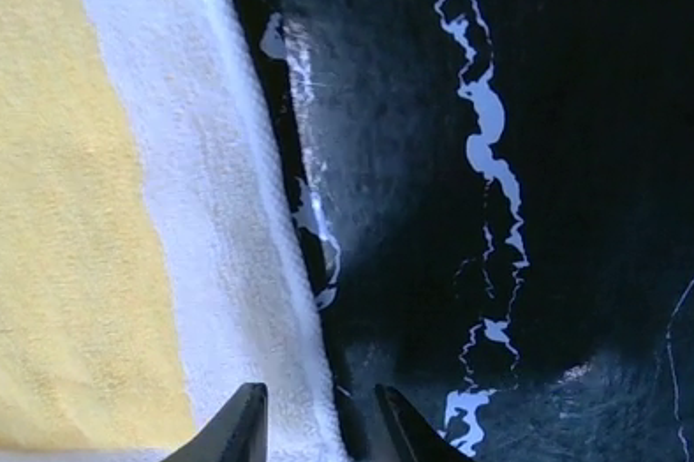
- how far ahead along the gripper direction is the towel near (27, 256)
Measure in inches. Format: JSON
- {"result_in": 1.3}
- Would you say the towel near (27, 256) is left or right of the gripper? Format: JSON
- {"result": "left"}
